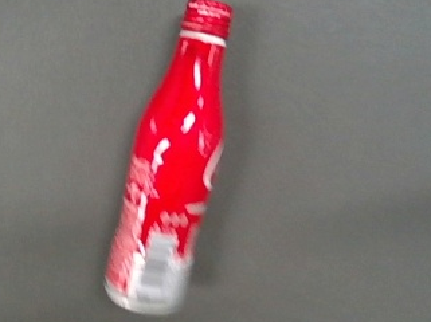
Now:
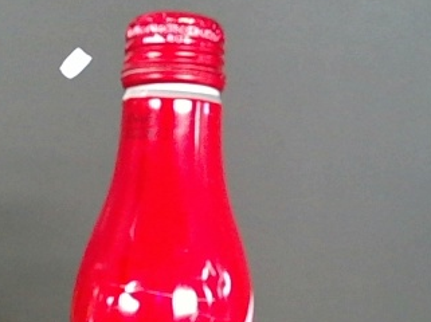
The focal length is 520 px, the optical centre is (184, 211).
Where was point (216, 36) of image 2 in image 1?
moved
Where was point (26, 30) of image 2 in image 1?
[88, 179]
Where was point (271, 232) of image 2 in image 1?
out of view
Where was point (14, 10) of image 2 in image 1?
[63, 159]
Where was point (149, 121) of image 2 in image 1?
moved
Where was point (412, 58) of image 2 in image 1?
out of view
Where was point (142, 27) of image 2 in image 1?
moved
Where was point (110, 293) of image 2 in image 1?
moved
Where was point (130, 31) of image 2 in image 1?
moved
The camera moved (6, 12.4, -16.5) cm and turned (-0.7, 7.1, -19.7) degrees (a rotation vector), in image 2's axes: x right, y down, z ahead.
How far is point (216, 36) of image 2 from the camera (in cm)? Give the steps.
Match in image 1: it moved, so can't triangulate
Estimated depth ≈ 13.6 cm
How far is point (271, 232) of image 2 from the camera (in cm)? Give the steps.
Match in image 1: out of view, so can't triangulate
Estimated depth ≈ 56.8 cm
